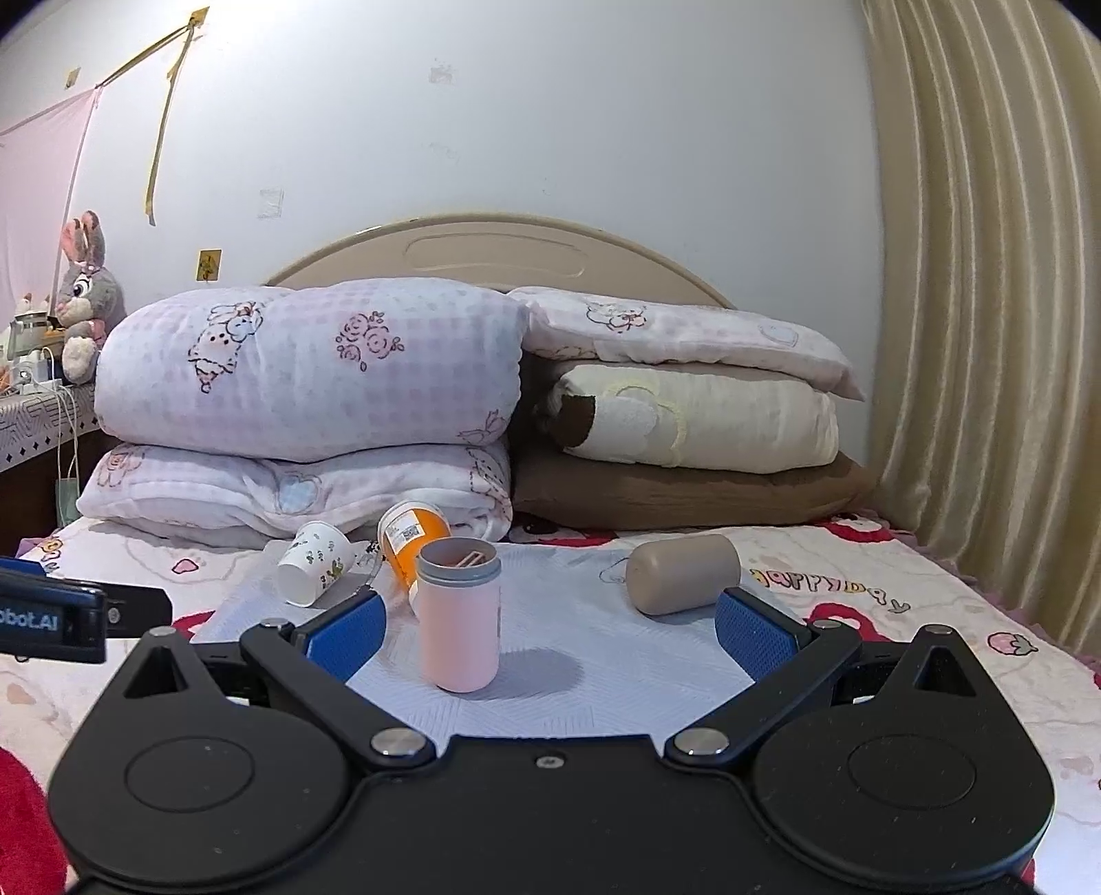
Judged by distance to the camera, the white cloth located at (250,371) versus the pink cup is farther.
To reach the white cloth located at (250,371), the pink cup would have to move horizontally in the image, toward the left.
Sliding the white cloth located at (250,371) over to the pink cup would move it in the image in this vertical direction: down.
